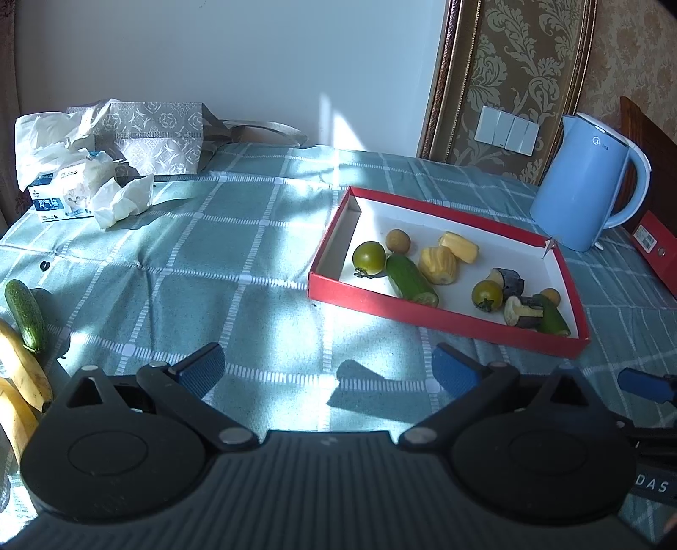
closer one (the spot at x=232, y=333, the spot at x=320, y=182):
the spot at x=232, y=333
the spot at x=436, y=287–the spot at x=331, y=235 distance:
13.1 centimeters
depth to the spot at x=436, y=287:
33.3 centimeters
